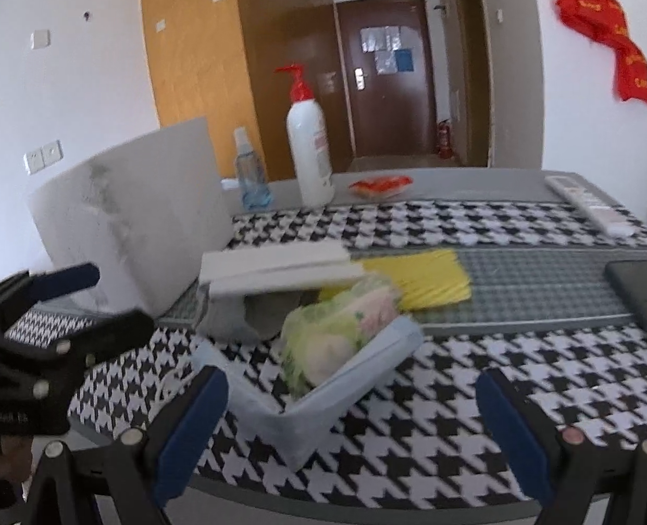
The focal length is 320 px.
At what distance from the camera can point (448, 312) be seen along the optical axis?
0.682 feet

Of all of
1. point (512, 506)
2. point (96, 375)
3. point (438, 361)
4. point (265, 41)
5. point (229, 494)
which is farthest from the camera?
point (265, 41)

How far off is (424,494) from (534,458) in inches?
2.94

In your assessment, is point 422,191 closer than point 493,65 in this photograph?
Yes

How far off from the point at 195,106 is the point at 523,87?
152.6cm

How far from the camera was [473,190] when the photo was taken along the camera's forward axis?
15.60 inches

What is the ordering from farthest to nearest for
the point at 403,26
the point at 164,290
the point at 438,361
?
the point at 403,26
the point at 164,290
the point at 438,361

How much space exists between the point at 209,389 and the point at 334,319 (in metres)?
0.10

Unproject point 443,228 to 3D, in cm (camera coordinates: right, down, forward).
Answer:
(12.2, -3.6, 31.2)

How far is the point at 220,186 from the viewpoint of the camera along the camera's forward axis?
0.35 m

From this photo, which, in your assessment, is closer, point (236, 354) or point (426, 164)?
point (236, 354)

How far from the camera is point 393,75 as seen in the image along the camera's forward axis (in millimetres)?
3064

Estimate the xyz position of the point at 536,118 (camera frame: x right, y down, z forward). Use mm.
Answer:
(857, -612, 1001)

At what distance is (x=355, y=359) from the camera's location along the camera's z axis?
0.14 m

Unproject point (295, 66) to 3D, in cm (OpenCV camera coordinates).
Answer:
(-4.0, -24.2, 34.0)

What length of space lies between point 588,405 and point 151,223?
0.34 meters

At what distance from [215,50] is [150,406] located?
1.50 metres

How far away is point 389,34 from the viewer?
9.226 feet

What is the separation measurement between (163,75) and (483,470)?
178.9cm

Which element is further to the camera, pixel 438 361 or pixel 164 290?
pixel 164 290

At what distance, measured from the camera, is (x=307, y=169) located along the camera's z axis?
386mm

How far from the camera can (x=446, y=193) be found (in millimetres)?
393

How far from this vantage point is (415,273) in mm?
227
